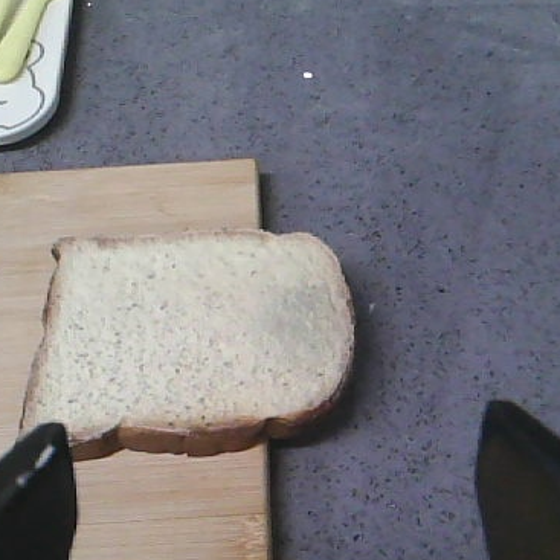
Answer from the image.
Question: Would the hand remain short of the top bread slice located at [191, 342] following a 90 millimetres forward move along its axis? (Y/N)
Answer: Y

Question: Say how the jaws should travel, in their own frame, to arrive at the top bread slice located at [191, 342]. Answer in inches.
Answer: left by 1.5, down by 3.0, forward by 7.6

